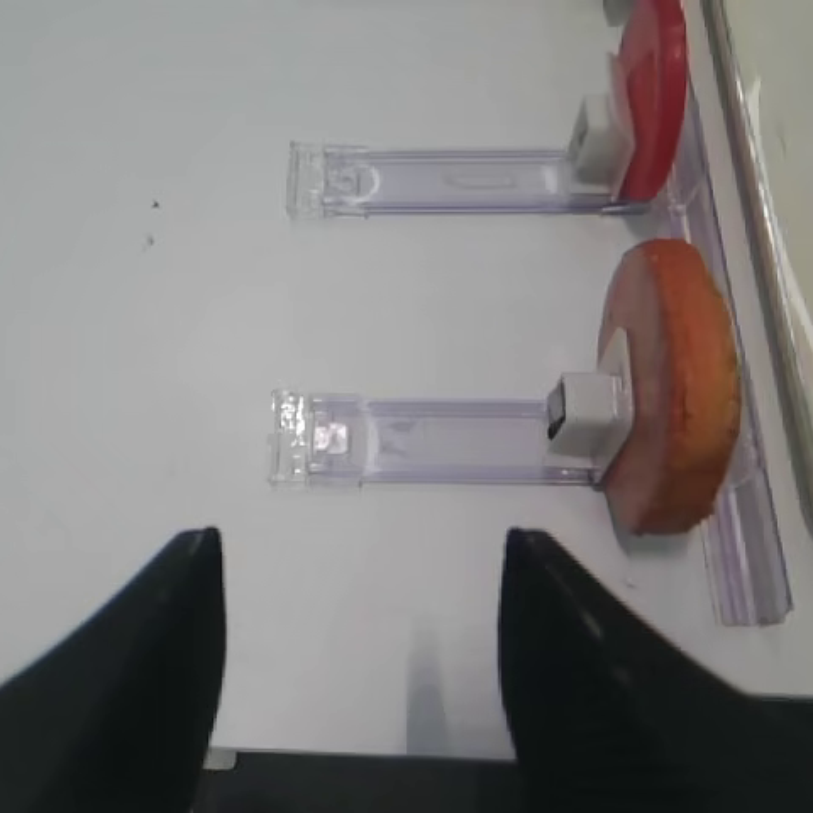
- jaws-to-tomato slice near 652,95 translation: Right 0.113 m, up 0.052 m and forward 0.229 m
